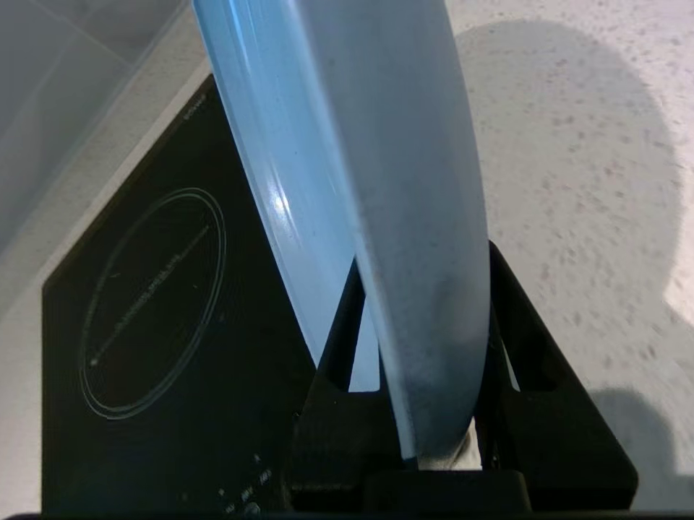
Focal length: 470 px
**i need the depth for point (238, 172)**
The depth is 39.6 cm.

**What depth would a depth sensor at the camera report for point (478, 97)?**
Somewhere near 26.3 cm.

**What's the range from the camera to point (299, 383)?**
Around 25.8 cm.

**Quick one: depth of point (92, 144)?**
I'd estimate 61.7 cm.

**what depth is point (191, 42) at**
About 55.6 cm.

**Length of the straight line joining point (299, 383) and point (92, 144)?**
Roughly 50.9 cm.

